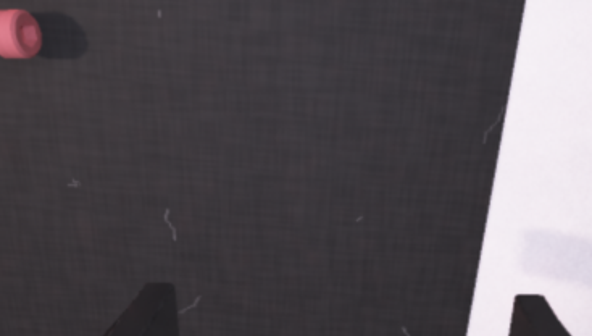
Give me the depth of pixel (273,95).
=> The distance between the lens and pixel (273,95) is 0.188 m.
Pixel (170,246) closer than pixel (568,176)? True or false?
=> False.
What's the range from the camera to pixel (424,335)?
=> The distance from the camera to pixel (424,335) comes out to 0.215 m.
